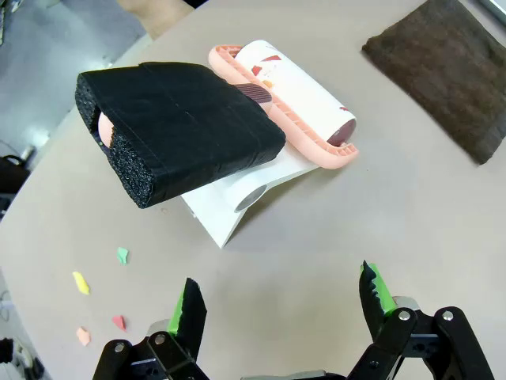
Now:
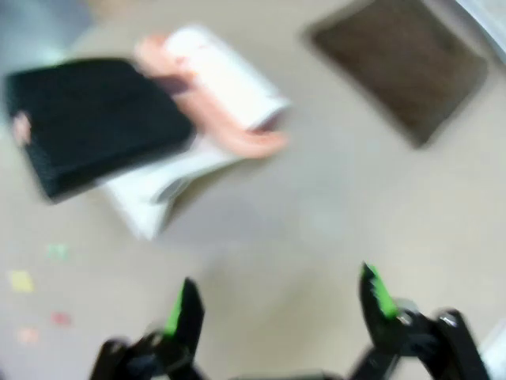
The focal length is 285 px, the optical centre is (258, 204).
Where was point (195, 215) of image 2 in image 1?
[265, 225]
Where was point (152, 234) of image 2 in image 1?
[222, 243]
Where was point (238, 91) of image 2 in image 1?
[314, 104]
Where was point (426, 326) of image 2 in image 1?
on the gripper
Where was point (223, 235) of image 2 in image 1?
[292, 245]
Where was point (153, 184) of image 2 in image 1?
[238, 191]
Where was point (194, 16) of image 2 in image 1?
[259, 29]
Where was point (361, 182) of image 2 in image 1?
[426, 195]
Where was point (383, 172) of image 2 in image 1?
[445, 185]
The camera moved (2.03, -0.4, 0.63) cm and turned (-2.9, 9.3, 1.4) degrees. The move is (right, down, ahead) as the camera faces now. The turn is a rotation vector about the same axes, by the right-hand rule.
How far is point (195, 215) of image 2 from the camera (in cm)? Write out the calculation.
In image 1: (265, 225)
Lens distortion: small
Corrected for the turn = (265, 225) rotated by (2.9, -9.3, -1.4) degrees = (219, 211)
Parallax in x = 219 - 195 = 24 px
Pixels from centre = 219 - 258 = -39 px
Depth = (focal length · move right - pixels from centre · move ahead) / parallax = (285 · 2.03 - (-39) · 0.63) / 24 = (578.55 - (-24.57)) / 24 = 603.12 / 24 = 25.1 cm
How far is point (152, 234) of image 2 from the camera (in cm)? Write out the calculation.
In image 1: (222, 243)
Lens distortion: too large to triangulate
Depth by eye ≈ 23.8 cm
